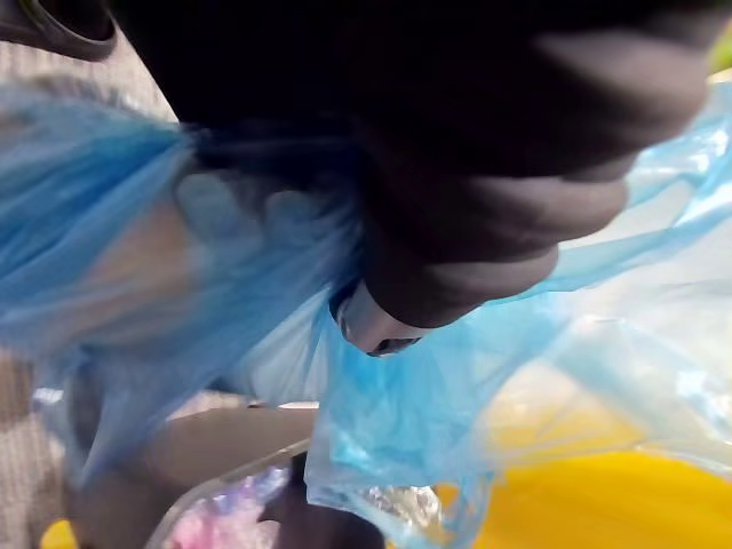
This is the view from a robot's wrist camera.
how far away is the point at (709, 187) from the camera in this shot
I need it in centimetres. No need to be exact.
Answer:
About 14 cm
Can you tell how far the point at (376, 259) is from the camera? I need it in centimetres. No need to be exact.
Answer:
About 8 cm
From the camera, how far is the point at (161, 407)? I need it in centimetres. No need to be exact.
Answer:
About 13 cm
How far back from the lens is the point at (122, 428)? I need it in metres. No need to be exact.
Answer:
About 0.13 m
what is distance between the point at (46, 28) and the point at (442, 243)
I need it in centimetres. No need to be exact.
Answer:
About 72 cm
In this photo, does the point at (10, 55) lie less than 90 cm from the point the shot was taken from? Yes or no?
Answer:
Yes
